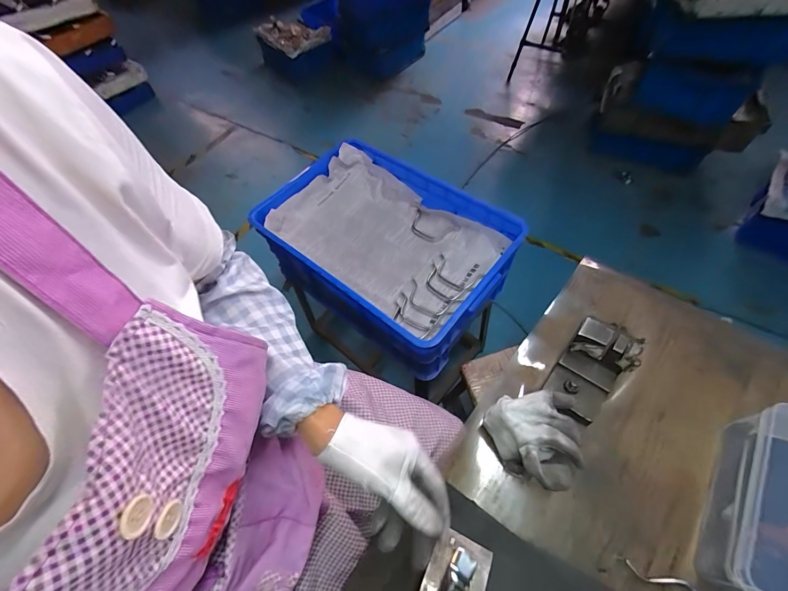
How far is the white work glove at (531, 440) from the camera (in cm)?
38.4
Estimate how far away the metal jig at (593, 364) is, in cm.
40.9
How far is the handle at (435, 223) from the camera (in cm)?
84.9
